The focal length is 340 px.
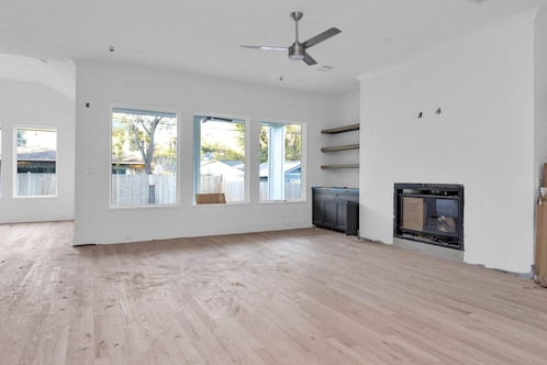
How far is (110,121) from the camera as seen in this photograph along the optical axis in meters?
6.00

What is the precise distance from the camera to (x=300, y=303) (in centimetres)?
311

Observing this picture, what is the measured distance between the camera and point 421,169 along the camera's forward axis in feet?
17.2

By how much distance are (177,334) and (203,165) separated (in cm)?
471

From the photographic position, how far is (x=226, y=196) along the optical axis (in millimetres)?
7177

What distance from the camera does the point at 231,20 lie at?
4.26 m

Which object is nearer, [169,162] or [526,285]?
[526,285]

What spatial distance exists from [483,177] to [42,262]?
19.5ft

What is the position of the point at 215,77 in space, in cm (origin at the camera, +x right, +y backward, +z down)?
(-111, -669, -202)

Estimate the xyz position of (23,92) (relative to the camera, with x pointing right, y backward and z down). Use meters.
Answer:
(-6.04, -8.51, -2.16)

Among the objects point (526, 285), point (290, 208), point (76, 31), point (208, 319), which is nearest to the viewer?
point (208, 319)

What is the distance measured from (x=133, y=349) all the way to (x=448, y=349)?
2.10 metres

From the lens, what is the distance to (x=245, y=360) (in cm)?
216

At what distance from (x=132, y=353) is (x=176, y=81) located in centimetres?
529

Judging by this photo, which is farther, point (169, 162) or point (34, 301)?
point (169, 162)

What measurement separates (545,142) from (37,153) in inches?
404

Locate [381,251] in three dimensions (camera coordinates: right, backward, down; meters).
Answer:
(1.69, -5.35, 1.07)

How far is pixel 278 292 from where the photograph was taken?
11.2 ft

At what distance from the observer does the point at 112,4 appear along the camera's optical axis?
3.91 m

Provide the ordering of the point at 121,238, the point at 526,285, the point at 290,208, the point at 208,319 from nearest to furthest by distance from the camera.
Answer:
the point at 208,319 < the point at 526,285 < the point at 121,238 < the point at 290,208

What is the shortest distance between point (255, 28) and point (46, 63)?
4.54 m

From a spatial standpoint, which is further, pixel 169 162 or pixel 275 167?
pixel 275 167

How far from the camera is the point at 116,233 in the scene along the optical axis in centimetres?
601
